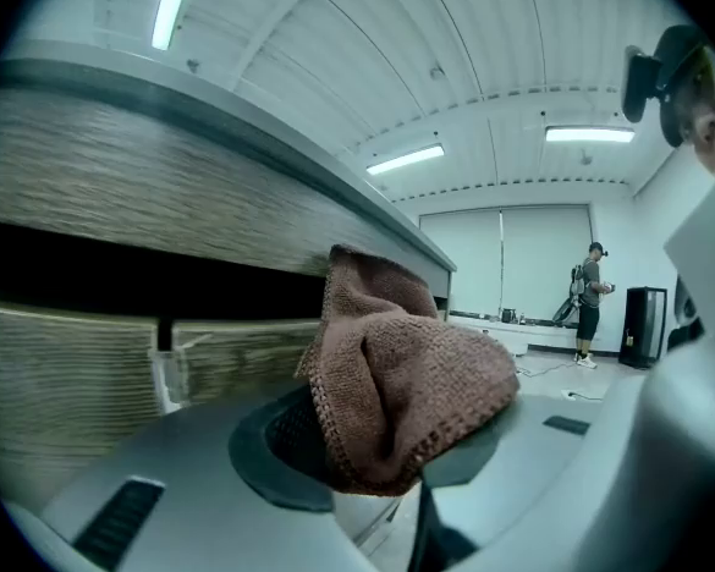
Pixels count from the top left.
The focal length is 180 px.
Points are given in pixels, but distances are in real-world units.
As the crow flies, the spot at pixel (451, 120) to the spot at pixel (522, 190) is 206 cm.
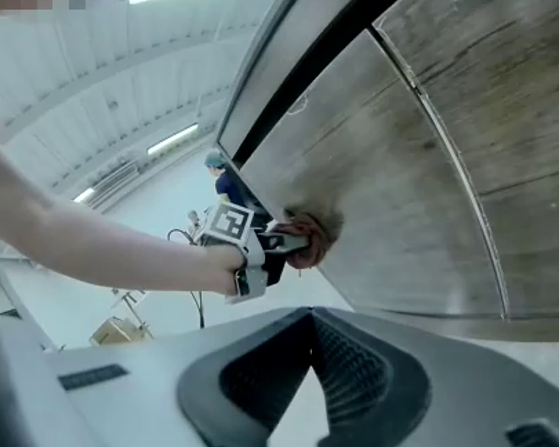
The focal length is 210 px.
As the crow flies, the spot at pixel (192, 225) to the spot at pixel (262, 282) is 374 cm.
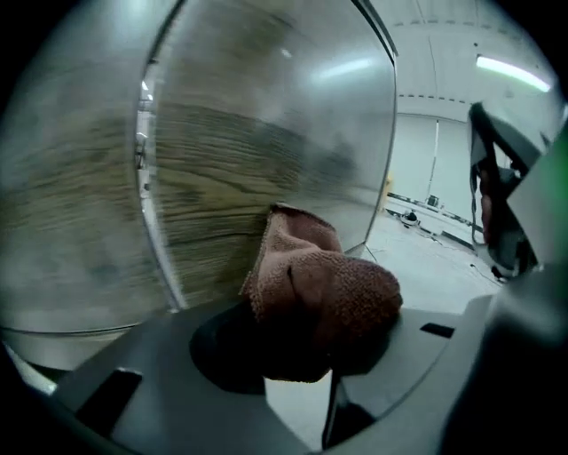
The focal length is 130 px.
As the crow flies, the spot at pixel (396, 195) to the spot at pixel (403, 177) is 47 cm.
